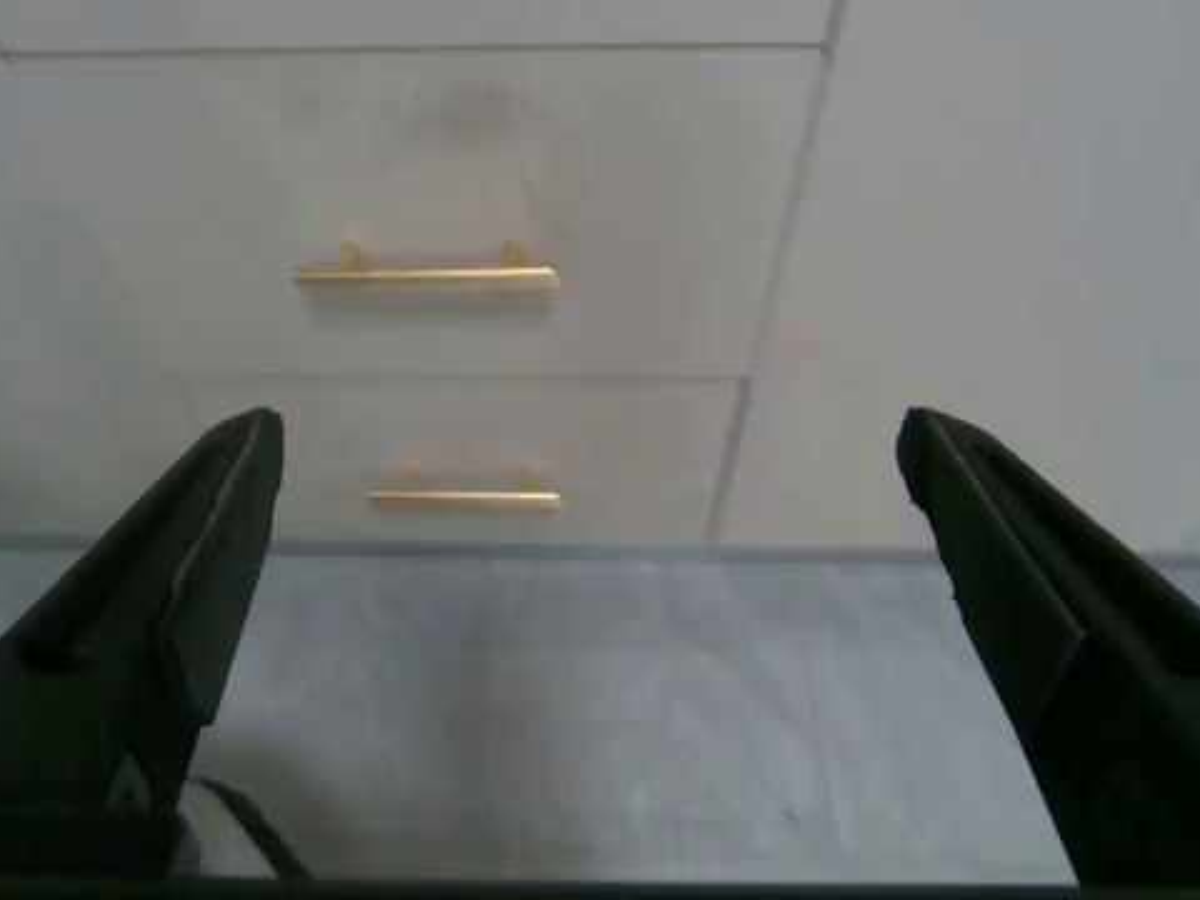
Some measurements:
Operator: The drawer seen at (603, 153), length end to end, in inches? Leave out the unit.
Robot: 15.5
